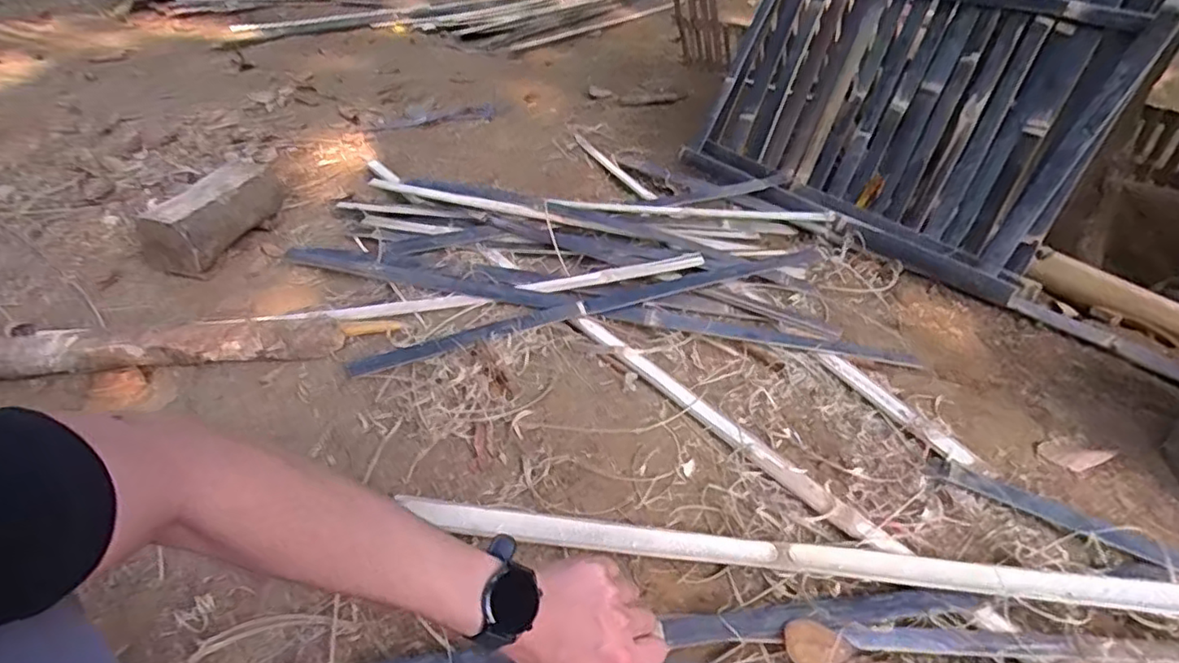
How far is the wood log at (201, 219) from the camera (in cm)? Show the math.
Edge pixels: (145, 259), (280, 181)
Actual size ≈ 30.7 cm
Apparent size = √((280 - 145)² + (259 - 181)²) = 156 px
Focal length ≈ 640 px
Depth = focal length × actual size / apparent size = 640 × 30.7 / 156 = 125.9 cm
